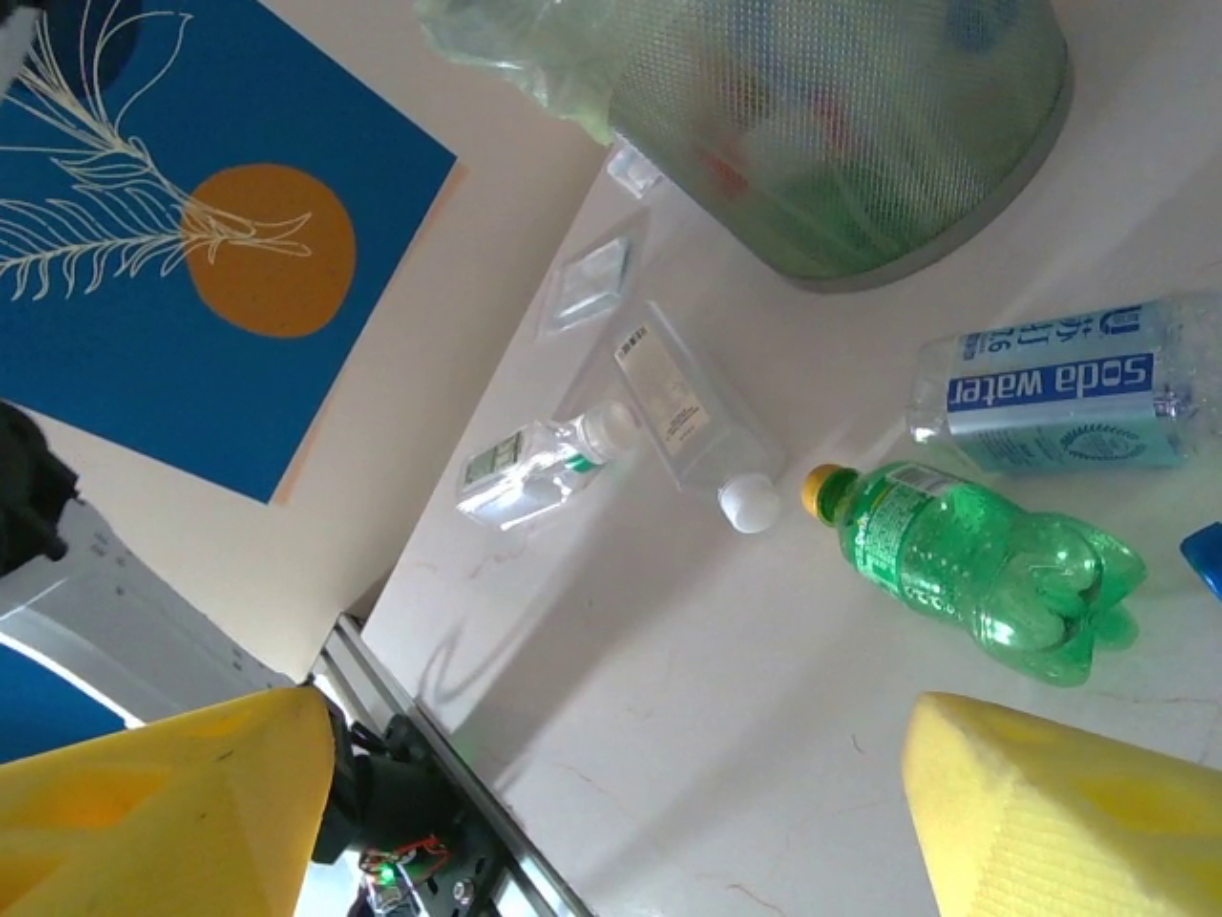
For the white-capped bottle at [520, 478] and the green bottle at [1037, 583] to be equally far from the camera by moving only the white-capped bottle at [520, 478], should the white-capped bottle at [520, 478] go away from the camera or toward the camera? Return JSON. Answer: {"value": "toward the camera"}
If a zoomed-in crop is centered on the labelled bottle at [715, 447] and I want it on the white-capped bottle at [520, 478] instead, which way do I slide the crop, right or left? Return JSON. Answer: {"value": "left"}
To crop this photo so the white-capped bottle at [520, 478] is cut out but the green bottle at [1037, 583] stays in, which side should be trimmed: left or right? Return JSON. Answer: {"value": "left"}
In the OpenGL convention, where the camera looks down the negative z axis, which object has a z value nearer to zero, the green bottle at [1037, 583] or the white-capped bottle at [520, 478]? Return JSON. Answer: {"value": "the green bottle"}
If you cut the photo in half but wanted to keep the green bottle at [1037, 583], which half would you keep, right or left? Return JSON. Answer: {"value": "right"}
